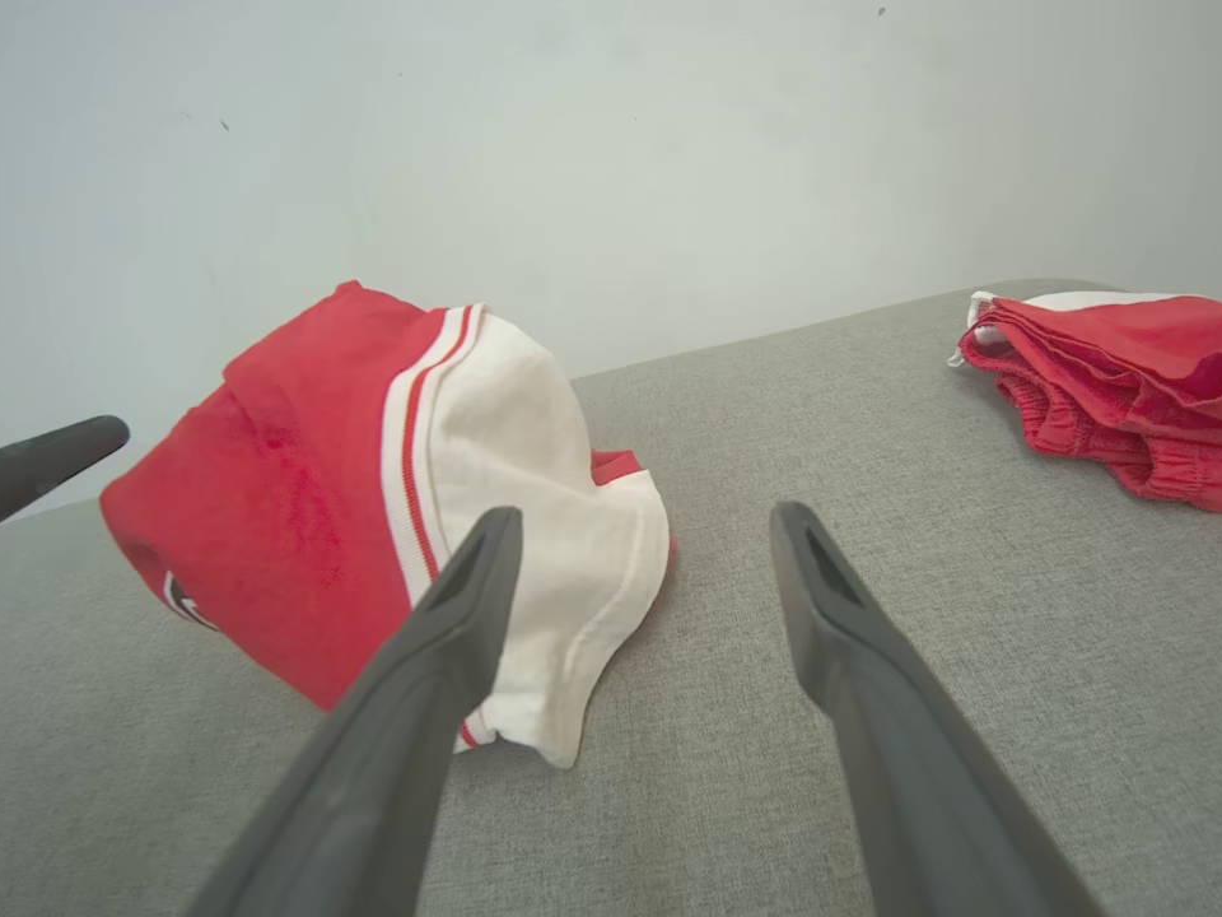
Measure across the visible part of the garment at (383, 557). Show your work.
Real size ~ 13.5 cm
Opposite edges: (297, 690), (528, 337)
Size in the image = sqrt((528 - 297)**2 + (690 - 337)**2) = 422 px
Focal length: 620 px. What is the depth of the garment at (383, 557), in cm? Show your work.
Distance from the camera = focal length * real size / size in the image = 620 * 13.5 / 422 = 19.8 cm
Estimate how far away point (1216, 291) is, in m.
0.65
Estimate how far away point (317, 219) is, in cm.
57.2
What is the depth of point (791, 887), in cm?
16.3
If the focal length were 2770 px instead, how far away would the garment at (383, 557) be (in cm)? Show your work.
Distance from the camera = focal length * real size / size in the image = 2770 * 13.5 / 422 = 88.6 cm
